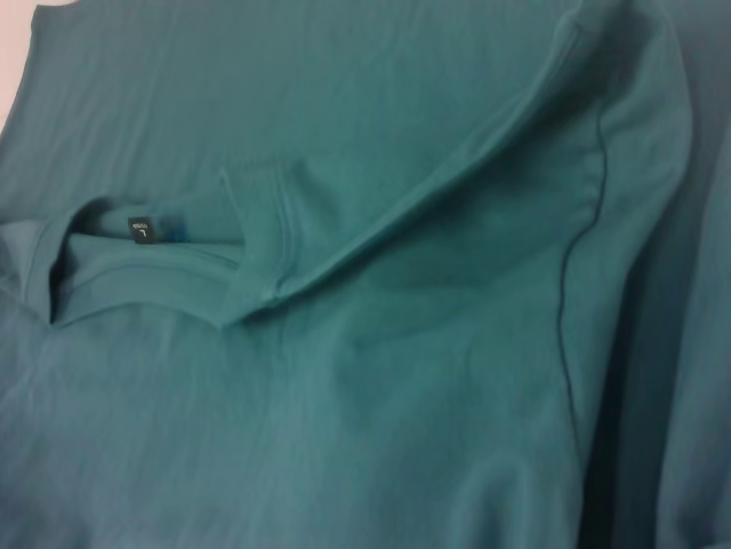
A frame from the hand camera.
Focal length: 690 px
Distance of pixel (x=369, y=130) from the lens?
~336 millimeters.
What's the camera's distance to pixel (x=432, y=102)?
~322 millimeters.
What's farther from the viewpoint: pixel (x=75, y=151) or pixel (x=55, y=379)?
Pixel (x=75, y=151).
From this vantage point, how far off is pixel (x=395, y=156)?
~318 millimeters.
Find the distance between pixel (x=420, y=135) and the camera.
~317 millimeters.
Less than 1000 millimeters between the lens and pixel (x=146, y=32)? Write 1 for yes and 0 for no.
1
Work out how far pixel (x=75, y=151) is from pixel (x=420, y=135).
~287 millimeters.
